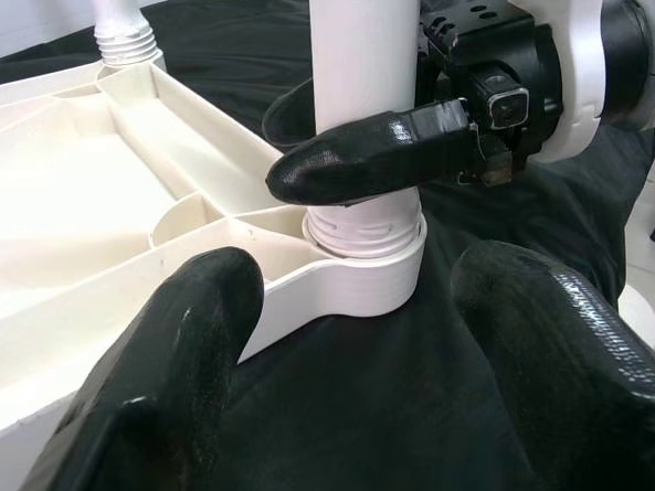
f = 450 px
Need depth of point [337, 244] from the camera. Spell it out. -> Fourteen centimetres
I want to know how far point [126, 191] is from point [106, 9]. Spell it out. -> Thirteen centimetres
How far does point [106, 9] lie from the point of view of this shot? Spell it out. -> Twenty-six centimetres
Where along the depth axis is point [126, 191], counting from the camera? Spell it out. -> Twenty-one centimetres
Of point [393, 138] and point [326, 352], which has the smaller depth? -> Point [393, 138]
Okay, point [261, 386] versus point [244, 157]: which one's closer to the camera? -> Point [261, 386]
